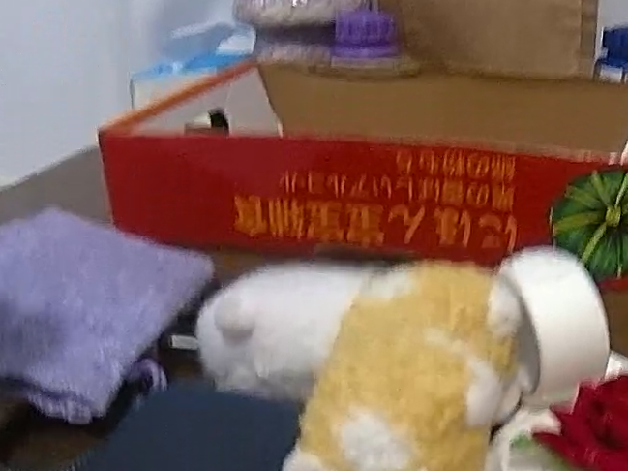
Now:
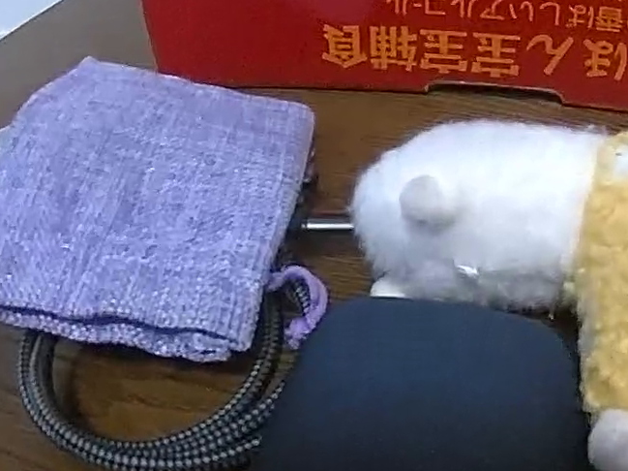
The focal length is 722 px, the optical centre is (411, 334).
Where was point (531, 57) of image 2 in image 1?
[393, 227]
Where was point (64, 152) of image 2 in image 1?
[13, 270]
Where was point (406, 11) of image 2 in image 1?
[295, 187]
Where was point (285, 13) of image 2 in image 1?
[207, 186]
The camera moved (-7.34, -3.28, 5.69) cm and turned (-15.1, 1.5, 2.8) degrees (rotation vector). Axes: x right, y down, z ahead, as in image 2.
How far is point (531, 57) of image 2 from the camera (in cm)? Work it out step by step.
In image 1: (393, 227)
Lens distortion: too large to triangulate
Depth by eye ≈ 28.1 cm
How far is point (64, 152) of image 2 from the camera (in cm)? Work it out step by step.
In image 1: (13, 270)
Lens distortion: too large to triangulate
Depth by eye ≈ 19.1 cm
